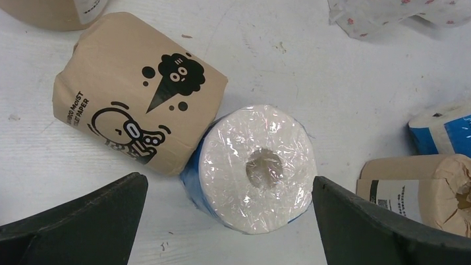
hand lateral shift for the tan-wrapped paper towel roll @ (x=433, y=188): right by 0.215 m
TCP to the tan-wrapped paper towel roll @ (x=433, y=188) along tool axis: 0.080 m
